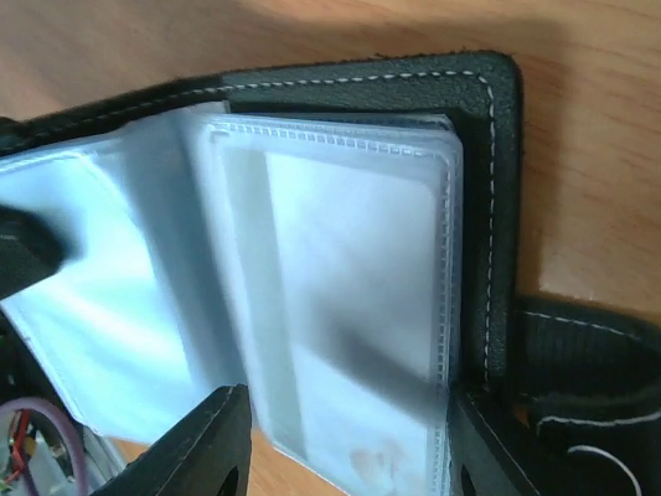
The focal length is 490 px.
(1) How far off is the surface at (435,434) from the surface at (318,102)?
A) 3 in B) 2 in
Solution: A
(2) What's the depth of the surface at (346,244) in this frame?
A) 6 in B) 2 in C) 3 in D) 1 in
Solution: C
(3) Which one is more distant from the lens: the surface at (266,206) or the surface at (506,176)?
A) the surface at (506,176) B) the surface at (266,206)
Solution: B
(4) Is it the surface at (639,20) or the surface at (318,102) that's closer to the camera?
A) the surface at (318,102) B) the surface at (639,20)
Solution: B
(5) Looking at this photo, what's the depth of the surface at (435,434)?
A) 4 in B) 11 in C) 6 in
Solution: A
